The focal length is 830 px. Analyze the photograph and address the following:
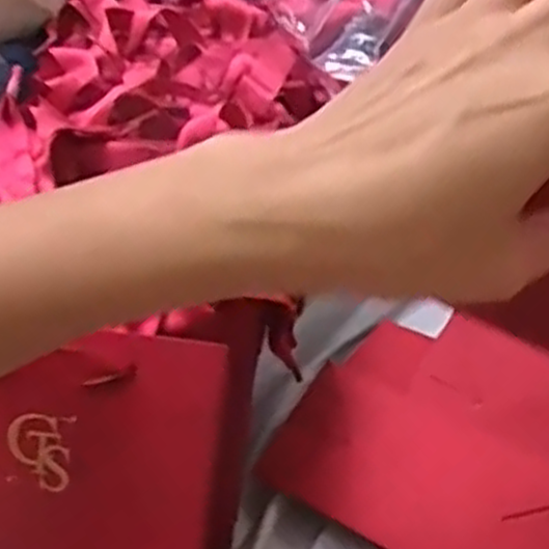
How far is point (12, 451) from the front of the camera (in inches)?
12.72

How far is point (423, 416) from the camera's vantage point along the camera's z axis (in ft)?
1.28

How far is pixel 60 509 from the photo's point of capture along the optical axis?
320mm

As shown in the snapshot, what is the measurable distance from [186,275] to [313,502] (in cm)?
19.3

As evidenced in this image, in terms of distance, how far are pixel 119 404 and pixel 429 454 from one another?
0.475 feet

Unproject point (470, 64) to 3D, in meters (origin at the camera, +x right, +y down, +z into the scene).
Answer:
(0.051, -0.055, 0.229)

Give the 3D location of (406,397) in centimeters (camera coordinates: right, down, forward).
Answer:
(6.2, 5.9, 39.7)

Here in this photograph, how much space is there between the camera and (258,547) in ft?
1.18

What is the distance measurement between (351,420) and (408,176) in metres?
0.20

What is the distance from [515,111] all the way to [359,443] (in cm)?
20.7

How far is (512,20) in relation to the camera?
0.761 ft

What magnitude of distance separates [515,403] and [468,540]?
70 mm

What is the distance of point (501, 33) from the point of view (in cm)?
23.1

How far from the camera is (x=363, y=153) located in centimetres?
22.3

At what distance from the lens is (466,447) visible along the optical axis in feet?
1.25

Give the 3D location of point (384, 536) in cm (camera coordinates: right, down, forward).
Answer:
(4.8, 11.6, 36.6)

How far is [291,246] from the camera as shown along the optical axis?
0.711 ft
